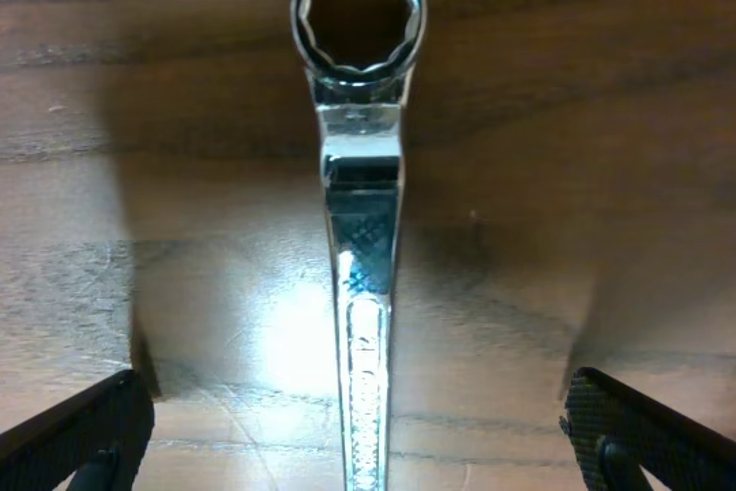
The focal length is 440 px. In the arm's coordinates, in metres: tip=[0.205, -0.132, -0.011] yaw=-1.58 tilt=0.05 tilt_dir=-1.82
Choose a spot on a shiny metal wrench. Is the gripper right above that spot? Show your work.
Shiny metal wrench: pixel (361, 232)
Going straight down, the gripper lands at: (349, 400)
Error right in the image ≈ 0.003 m
Error up in the image ≈ 0.042 m
Image right, in the arm's axes = (cos(yaw), sin(yaw)) = (cos(-1.58), sin(-1.58)) = (-0.009, -1.000)
Image up, in the arm's axes = (-sin(yaw), cos(yaw)) = (1.000, -0.009)
Move = error right · image right + error up · image up = 0.003 · (-0.009, -1.000) + 0.042 · (1.000, -0.009) = (0.042, -0.003) m
Goal = tip + move = (0.205, -0.132) + (0.042, -0.003) = (0.247, -0.135) m
Length of the move = √(0.042² + (-0.003)²) = 0.042 m
Lined up (within 0.02 m)? 0.042 ≥ 0.02, so no
